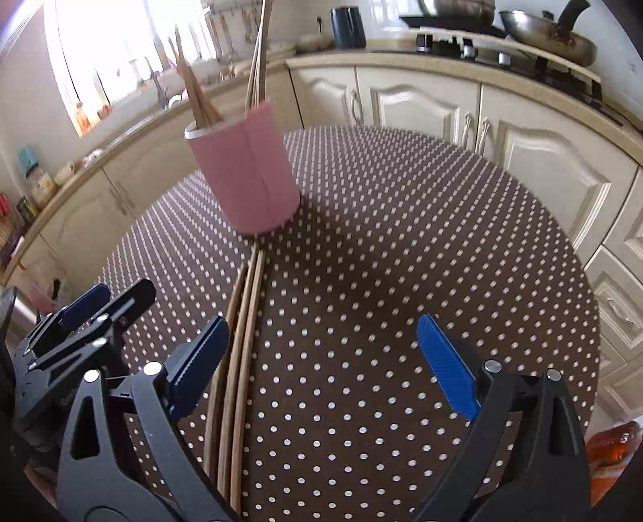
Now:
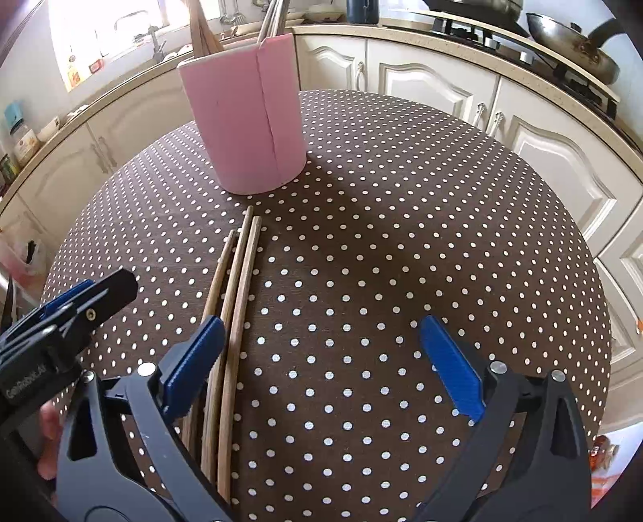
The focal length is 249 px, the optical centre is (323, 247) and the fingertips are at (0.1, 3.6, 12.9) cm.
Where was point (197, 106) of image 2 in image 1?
[204, 167]
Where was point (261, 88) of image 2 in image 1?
[251, 152]
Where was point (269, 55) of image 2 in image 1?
[255, 125]
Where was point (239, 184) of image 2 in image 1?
[246, 225]
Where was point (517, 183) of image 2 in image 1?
[499, 196]
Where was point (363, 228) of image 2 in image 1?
[356, 258]
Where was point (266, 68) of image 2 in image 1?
[253, 137]
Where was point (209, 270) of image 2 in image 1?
[227, 295]
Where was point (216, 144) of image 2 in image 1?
[223, 195]
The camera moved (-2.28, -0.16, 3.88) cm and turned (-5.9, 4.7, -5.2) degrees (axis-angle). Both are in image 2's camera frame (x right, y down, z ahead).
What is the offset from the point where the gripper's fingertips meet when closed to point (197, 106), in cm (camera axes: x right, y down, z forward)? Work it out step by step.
In image 1: (204, 167)
Lens distortion: too large to triangulate
Depth ≈ 12.4 cm
Right of the camera ≈ -8.0 cm
Down from the camera ≈ -8.9 cm
From the fingertips = (right, down, depth) − fingertips = (-8.0, -8.9, 12.4) − (0.1, 3.6, 12.9) = (-8.1, -12.5, -0.5) cm
Would the fingertips close on that exact spot? no
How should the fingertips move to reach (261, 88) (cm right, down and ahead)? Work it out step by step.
In image 1: (251, 152)
Lens distortion: too large to triangulate
Depth ≈ 12.4 cm
Right of the camera ≈ -3.7 cm
Down from the camera ≈ -9.6 cm
From the fingertips = (right, down, depth) − fingertips = (-3.7, -9.6, 12.4) − (0.1, 3.6, 12.9) = (-3.8, -13.2, -0.5) cm
Would the fingertips close on that exact spot? no
